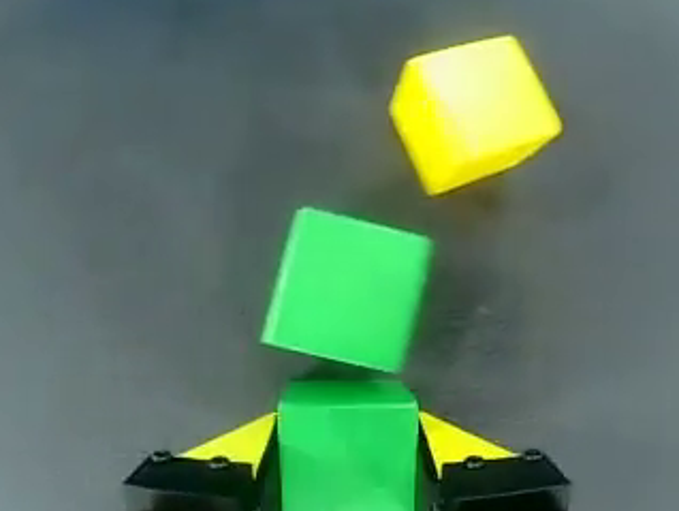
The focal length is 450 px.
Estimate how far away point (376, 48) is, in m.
0.125
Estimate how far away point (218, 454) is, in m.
0.077
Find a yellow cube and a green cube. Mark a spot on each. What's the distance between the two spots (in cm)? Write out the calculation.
Yellow cube: at (470, 105), depth ≈ 9.7 cm
Green cube: at (353, 276), depth ≈ 9.1 cm
Gap across the image ≈ 4.7 cm
Depth gap = 9.7 - 9.1 = 0.6 cm
Distance = √(gap across the image² + depth gap²) = √(4.7² + 0.6²) = 4.7 cm
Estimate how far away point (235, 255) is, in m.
0.117
